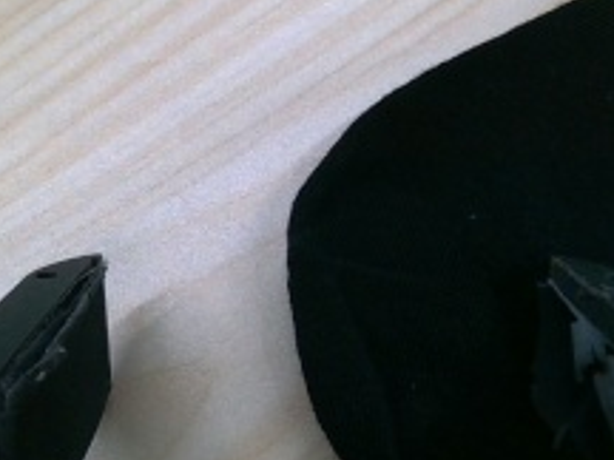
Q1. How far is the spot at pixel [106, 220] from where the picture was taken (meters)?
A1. about 0.116 m

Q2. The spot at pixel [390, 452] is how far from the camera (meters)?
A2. about 0.088 m

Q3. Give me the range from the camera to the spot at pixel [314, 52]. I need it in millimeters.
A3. about 129 mm

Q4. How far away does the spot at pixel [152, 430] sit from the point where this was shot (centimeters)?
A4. about 10.3 cm

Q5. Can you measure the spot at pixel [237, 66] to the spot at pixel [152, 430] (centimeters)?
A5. about 7.3 cm

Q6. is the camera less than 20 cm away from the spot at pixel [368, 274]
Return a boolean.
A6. true

